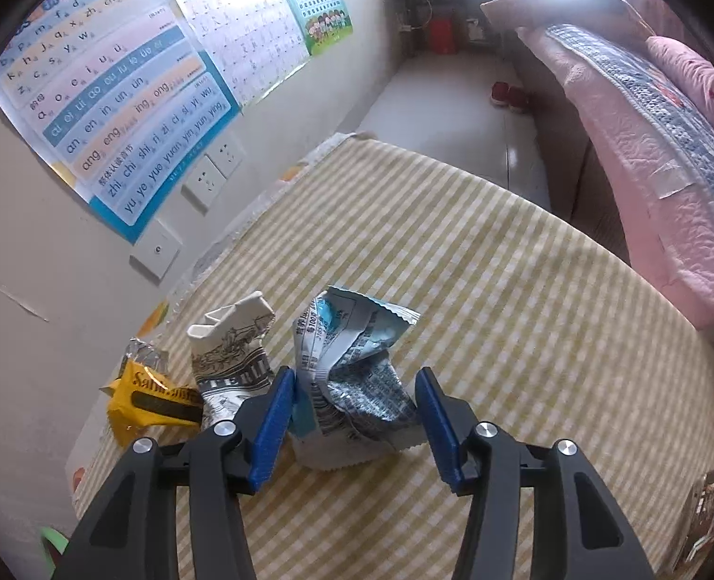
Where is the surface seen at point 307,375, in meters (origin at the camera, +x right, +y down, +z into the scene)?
(-0.020, 0.034, 0.109)

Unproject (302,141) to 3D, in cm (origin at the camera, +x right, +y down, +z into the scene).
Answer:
(-16.4, -45.7, 78.8)

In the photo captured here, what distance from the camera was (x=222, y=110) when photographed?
49.7 centimetres

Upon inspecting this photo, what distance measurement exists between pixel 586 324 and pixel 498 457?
0.112 meters

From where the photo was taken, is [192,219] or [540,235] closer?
[540,235]

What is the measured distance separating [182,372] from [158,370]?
20mm

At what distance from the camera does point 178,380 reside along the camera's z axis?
16.9 centimetres

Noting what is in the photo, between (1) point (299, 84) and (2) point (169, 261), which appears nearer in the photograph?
(2) point (169, 261)

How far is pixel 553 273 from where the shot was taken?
0.460ft

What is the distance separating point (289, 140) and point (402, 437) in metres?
0.824

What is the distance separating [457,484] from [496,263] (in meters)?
0.126

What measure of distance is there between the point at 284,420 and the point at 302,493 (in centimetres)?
6.0

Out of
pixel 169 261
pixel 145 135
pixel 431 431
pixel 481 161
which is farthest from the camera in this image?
pixel 481 161

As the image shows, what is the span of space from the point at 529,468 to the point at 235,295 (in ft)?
0.631

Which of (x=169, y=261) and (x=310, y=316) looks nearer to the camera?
(x=310, y=316)

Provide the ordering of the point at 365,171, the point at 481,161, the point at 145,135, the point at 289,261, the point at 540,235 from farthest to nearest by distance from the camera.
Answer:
1. the point at 481,161
2. the point at 145,135
3. the point at 365,171
4. the point at 289,261
5. the point at 540,235

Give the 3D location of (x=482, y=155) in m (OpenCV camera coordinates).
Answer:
(0.424, -0.463, 0.839)

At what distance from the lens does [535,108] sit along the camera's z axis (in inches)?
30.62

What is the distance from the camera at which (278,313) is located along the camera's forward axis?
0.568 feet

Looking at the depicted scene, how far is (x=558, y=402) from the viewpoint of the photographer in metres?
0.109

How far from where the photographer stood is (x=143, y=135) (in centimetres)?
35.2

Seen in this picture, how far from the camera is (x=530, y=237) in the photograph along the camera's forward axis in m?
0.155

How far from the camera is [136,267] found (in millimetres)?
411
